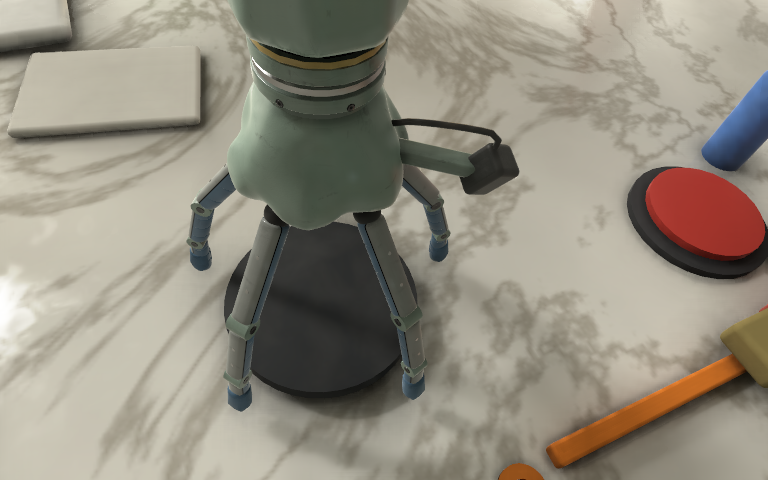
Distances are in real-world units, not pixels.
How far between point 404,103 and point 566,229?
229mm

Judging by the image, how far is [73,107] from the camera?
0.505m

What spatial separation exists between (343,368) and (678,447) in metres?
0.256

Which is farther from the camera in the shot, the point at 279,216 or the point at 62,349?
the point at 62,349

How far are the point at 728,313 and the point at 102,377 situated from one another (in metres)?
0.518

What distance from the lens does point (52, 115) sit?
0.496m

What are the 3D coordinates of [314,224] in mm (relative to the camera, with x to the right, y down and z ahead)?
(-34, -8, 242)

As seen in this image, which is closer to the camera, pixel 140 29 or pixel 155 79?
pixel 155 79

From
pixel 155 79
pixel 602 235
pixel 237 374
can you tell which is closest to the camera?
pixel 237 374

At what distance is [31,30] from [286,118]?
1.709ft

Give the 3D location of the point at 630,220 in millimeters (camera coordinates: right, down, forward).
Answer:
(245, -19, 495)

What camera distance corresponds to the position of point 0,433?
0.338 meters

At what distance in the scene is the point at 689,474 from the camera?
35.9 centimetres

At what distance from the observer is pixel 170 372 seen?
14.60 inches

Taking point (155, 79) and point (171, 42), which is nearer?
point (155, 79)

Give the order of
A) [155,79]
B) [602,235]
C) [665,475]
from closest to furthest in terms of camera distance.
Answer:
[665,475] → [602,235] → [155,79]

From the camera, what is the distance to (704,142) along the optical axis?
57.3cm

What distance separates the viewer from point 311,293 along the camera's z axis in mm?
387

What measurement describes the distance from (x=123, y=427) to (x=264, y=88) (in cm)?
27.1

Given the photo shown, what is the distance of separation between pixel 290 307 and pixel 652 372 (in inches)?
11.60

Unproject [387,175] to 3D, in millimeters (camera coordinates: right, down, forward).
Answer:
(2, -31, 241)

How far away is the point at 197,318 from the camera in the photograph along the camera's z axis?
397 millimetres

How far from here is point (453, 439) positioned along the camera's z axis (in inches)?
14.17
